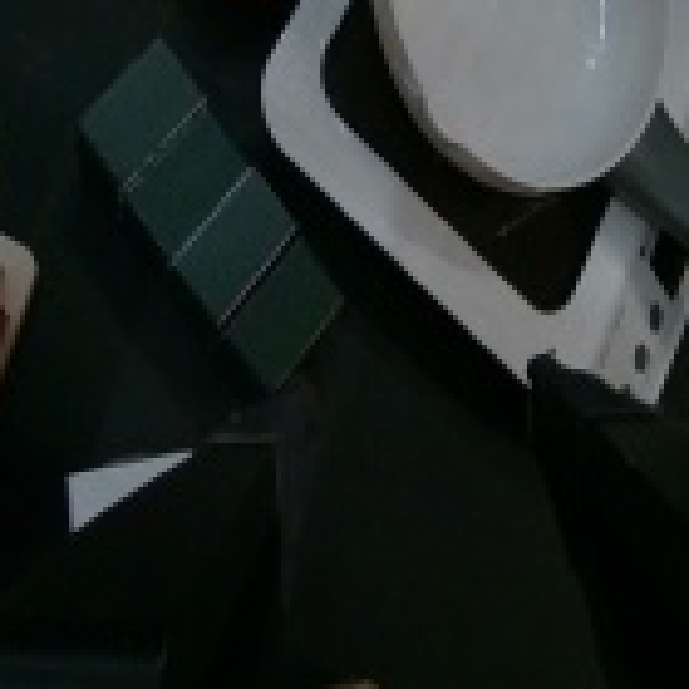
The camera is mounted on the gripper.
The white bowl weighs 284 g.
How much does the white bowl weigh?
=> The white bowl weighs 284 g.
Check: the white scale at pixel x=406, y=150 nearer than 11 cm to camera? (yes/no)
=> No
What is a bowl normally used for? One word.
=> Holding
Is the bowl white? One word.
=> Yes
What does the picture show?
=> A dim view of a white bowl on a white device with a dark top, beside a row of four green blocks on a dark surface, with dark gripper jaws in the foreground.
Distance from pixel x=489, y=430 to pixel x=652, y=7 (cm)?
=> 13.6
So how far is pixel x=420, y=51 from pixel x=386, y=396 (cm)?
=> 9.7
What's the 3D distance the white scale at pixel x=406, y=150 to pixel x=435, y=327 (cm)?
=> 5.6
